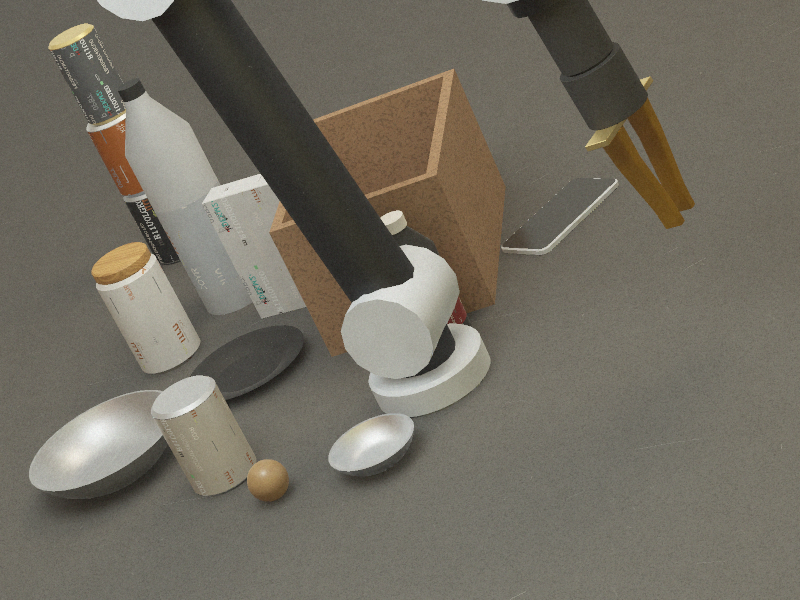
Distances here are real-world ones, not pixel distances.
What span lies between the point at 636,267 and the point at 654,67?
21.11 inches

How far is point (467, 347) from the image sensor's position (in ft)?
6.298

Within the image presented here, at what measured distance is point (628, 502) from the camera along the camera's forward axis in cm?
163.0

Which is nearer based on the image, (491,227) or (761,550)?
(761,550)

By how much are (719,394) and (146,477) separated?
0.671m

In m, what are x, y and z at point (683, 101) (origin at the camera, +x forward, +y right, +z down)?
(2.317, 0.355, -0.249)

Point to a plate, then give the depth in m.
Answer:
[251, 359], 2.180 m

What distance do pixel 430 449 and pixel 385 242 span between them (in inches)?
8.39

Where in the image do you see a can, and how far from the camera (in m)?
(89, 73), 2.425 m

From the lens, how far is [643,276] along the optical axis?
1971 mm

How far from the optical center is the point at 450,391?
1.893 meters

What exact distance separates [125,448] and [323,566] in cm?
45.1

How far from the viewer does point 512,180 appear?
91.50 inches

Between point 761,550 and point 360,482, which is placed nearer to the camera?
point 761,550

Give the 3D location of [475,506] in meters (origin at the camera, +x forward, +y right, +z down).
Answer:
(1.724, 0.070, 0.193)

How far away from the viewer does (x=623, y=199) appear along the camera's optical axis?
214.9cm

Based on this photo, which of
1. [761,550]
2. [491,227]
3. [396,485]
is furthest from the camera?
[491,227]

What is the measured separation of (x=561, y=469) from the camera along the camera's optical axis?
171.8cm

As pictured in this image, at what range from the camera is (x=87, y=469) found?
82.93 inches
